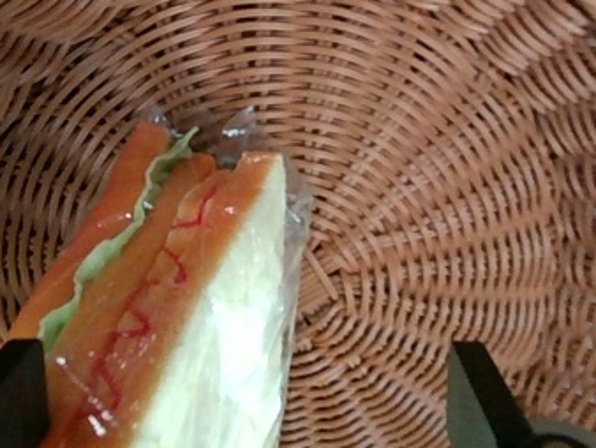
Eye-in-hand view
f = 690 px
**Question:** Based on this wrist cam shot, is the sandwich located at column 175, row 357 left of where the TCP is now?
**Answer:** yes

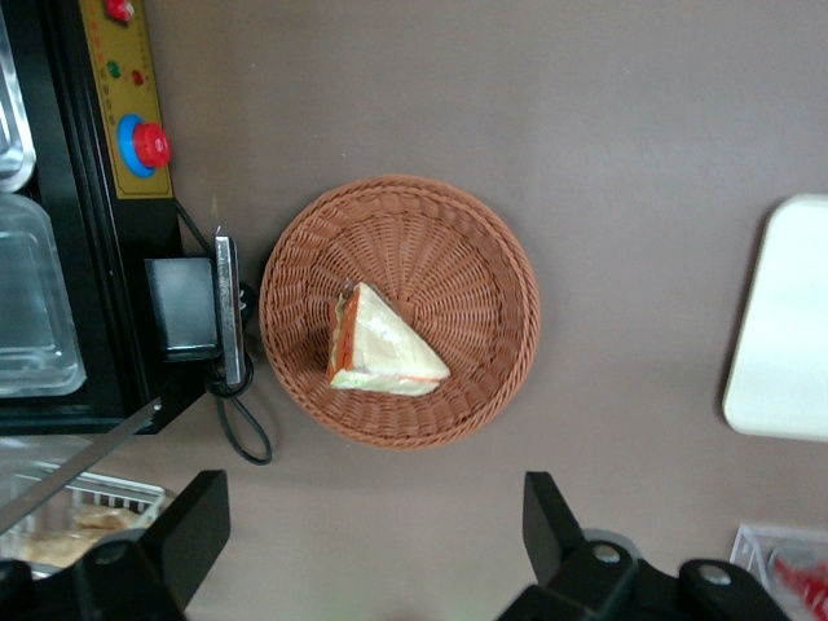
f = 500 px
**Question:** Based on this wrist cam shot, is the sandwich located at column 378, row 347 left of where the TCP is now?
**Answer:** yes

